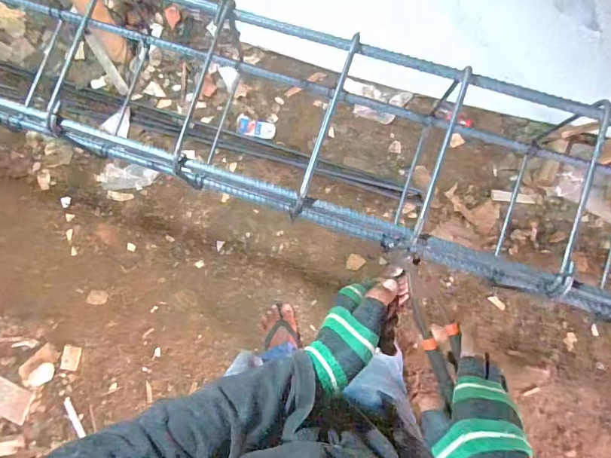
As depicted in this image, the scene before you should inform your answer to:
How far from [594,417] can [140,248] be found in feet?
4.905

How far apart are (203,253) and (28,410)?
71.9 cm

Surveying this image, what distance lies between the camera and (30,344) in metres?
1.309

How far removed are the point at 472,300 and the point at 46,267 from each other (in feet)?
4.660

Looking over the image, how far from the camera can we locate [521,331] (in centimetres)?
134.0

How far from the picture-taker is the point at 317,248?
53.41 inches

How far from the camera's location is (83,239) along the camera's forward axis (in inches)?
53.76

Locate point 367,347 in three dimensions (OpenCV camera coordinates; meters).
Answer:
(0.061, 0.118, 0.422)

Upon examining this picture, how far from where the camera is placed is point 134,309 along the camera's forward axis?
1339 millimetres

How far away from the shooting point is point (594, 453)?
1.289 metres

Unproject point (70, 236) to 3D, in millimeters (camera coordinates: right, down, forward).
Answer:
(-783, 24, 1368)

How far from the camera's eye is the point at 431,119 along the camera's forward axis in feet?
4.711

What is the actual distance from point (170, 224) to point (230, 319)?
368 mm

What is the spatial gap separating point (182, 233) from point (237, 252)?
19.9 centimetres

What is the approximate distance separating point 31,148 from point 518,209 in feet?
5.352

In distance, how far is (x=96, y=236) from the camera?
1354mm

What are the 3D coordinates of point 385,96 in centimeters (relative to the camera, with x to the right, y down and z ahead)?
(26.9, -44.9, 144.2)

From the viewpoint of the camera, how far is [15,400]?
127.4cm
